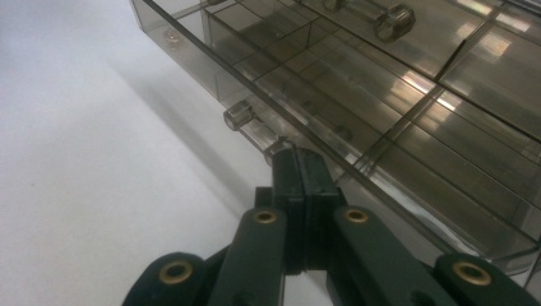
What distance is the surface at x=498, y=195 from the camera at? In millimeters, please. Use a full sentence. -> Along the camera's viewing axis, the surface at x=498, y=195 is 155 mm out.
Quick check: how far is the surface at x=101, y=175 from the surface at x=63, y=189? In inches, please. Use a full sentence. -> Measured point to point, the surface at x=101, y=175 and the surface at x=63, y=189 are 0.8 in apart.
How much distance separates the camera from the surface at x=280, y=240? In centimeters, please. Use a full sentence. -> The surface at x=280, y=240 lies at roughly 6.2 cm from the camera.
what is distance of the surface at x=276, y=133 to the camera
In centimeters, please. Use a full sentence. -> Relative to the camera, the surface at x=276, y=133 sits at a depth of 11.2 cm.
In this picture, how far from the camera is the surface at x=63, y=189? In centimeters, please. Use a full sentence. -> Relative to the camera, the surface at x=63, y=189 sits at a depth of 15.0 cm.
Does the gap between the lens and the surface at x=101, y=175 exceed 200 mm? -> No.
